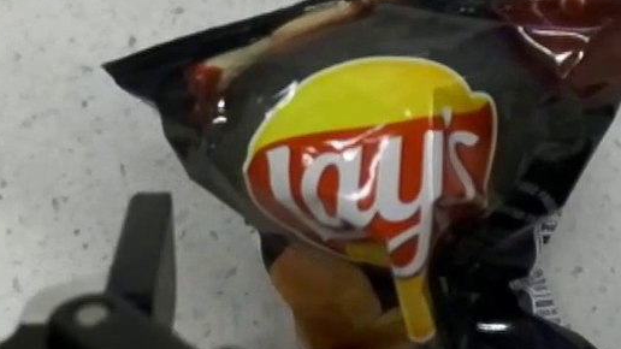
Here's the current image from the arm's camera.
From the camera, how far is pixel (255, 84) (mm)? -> 194
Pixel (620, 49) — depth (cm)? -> 19.3
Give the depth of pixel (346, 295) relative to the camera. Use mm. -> 225
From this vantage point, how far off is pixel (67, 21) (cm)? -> 22.8
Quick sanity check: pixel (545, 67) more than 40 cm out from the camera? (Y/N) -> N
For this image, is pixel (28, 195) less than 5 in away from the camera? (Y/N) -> N
